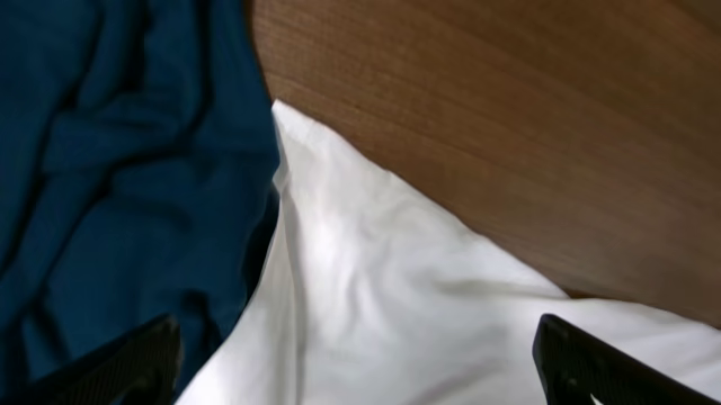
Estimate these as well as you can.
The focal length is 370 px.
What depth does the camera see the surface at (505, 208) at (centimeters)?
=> ~25.0 centimeters
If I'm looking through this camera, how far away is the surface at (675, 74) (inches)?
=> ~11.2 inches
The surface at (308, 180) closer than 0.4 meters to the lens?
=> yes
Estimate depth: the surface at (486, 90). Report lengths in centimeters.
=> ~24.3 centimeters
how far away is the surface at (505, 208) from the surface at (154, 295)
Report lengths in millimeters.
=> ~215 millimeters
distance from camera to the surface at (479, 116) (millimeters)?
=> ~243 millimeters
